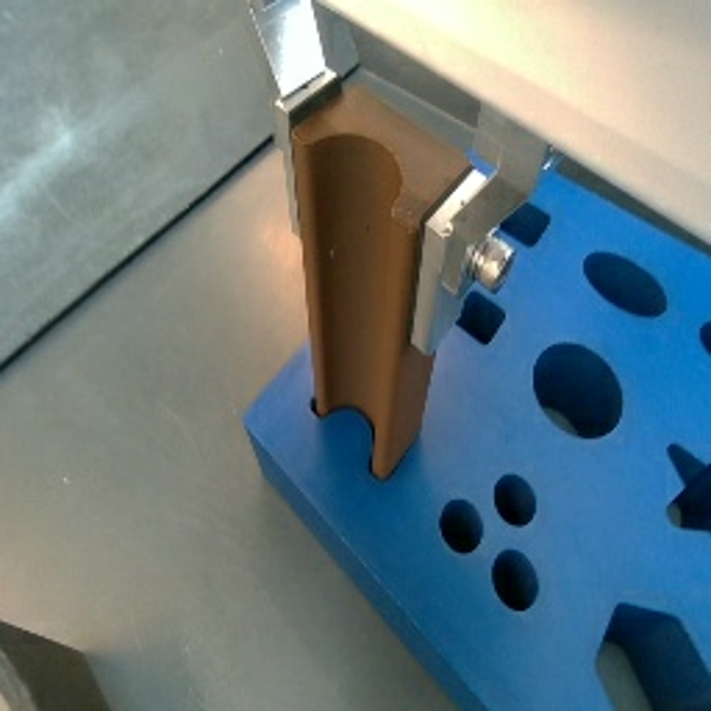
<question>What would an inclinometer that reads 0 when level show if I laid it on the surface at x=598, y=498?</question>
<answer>0 degrees.</answer>
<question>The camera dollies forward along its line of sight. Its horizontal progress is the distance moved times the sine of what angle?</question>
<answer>35 degrees.</answer>
